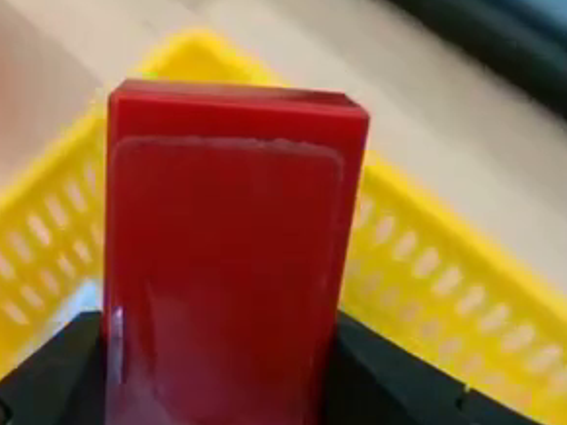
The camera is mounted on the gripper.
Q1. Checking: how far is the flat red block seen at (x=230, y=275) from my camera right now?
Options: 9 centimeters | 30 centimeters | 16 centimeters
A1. 9 centimeters

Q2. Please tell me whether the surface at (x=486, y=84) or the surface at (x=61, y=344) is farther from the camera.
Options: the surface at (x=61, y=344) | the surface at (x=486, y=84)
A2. the surface at (x=486, y=84)

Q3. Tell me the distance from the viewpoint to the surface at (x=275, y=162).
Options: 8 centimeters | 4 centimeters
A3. 8 centimeters

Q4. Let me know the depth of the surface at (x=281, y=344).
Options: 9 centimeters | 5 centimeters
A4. 9 centimeters

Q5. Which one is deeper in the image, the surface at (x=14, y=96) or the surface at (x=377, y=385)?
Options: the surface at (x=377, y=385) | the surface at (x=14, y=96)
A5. the surface at (x=14, y=96)

